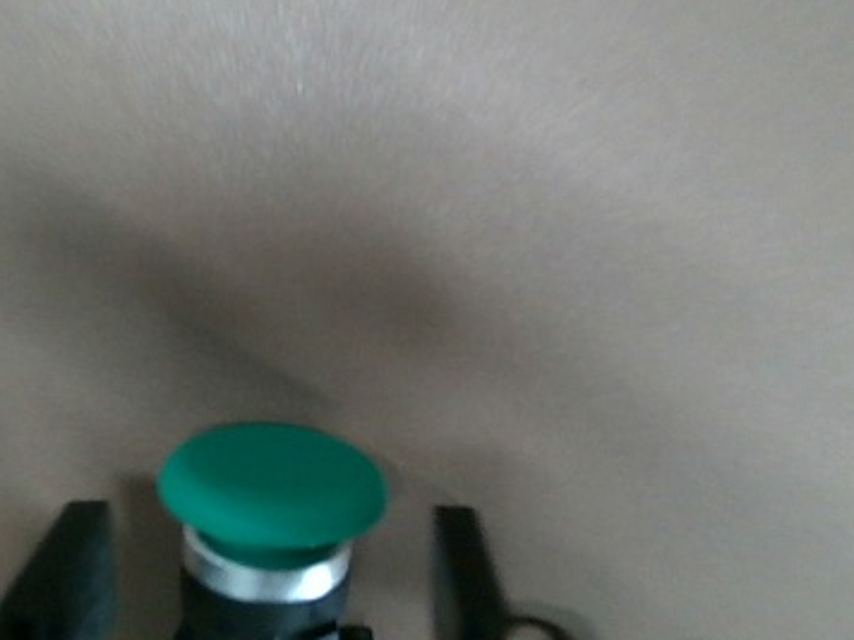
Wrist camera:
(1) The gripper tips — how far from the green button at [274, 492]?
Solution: 0.7 in
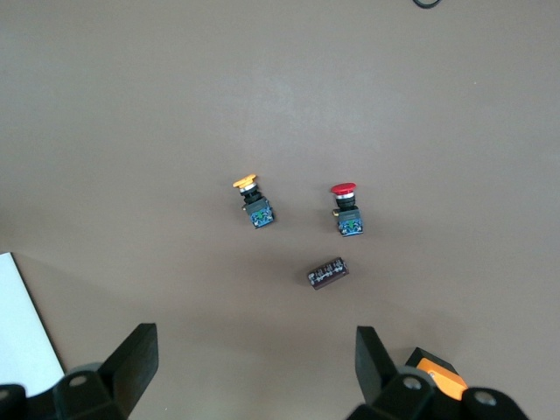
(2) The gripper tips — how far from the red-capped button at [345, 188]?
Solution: 15.0 in
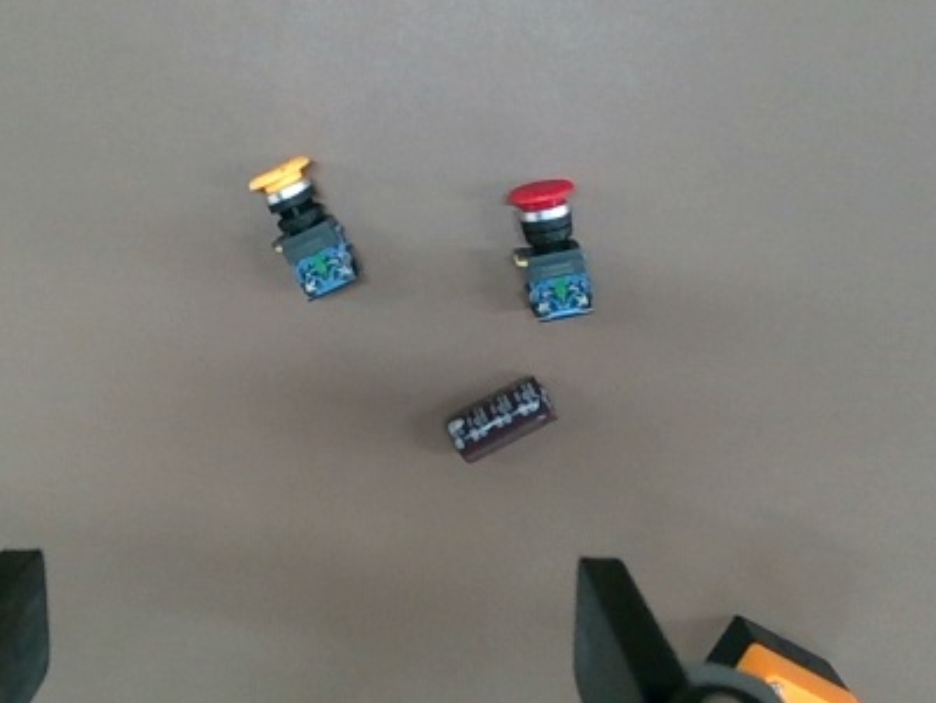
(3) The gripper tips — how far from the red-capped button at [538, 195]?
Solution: 15.1 in
